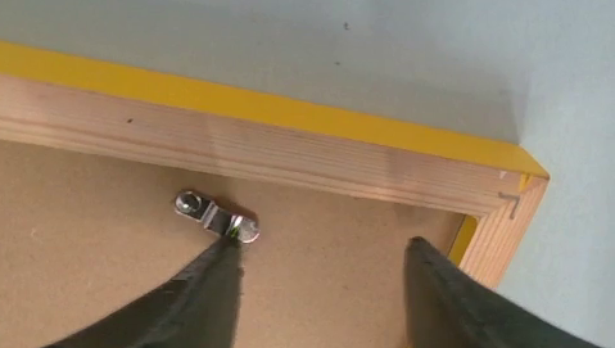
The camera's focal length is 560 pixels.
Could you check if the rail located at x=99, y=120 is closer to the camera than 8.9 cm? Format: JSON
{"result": false}
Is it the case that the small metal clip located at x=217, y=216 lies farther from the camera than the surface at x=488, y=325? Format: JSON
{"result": true}
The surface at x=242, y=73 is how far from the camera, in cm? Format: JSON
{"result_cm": 14.0}
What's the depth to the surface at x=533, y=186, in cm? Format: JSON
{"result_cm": 13.8}
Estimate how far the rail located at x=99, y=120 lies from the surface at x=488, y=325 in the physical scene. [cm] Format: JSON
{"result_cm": 8.6}
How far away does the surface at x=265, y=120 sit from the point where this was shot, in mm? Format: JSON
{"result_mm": 123}
